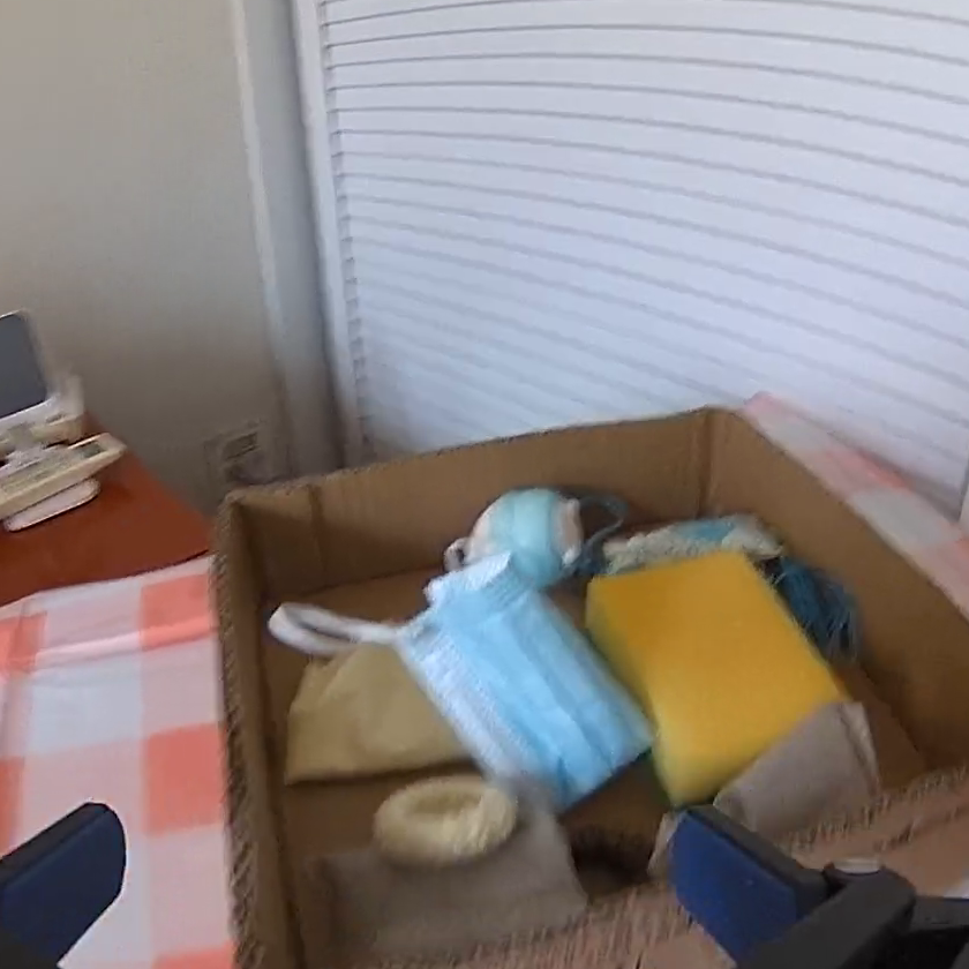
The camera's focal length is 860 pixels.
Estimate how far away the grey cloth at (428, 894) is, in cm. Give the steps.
True span ≈ 7.3 cm
Endpoints: (335, 921), (568, 854)
Span in pixels = √((568 − 335)² + (921 − 854)²) = 242 px
Distance from the camera = focal length × true span ÷ span in pixels = 860 × 7.3 ÷ 242 = 25.9 cm
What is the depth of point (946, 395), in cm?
44.2
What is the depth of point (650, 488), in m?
0.412
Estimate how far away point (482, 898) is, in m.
0.239
